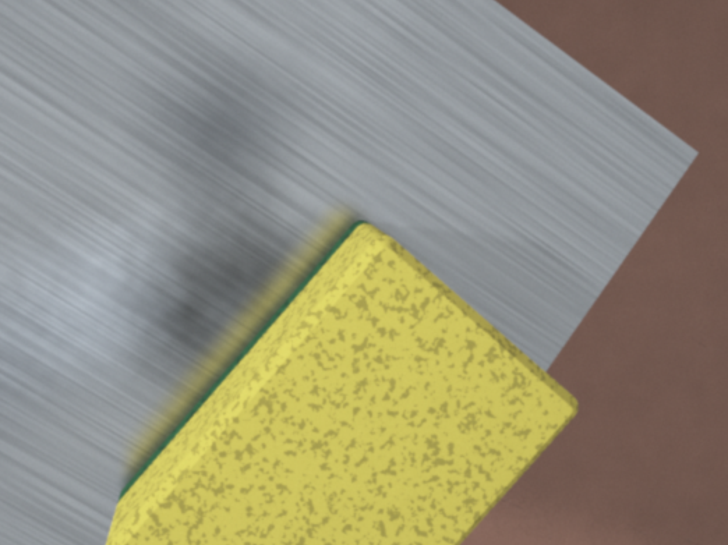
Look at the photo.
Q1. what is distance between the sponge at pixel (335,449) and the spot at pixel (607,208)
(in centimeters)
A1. 9.0 centimeters.

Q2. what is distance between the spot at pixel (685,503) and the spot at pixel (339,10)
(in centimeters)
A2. 93.3 centimeters.

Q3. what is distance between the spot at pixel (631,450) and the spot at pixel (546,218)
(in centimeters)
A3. 83.1 centimeters.

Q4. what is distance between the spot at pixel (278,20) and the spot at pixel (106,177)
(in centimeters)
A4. 5.2 centimeters.

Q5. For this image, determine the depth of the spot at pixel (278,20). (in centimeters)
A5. 19.8 centimeters.

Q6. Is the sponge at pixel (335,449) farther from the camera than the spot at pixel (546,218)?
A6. No.

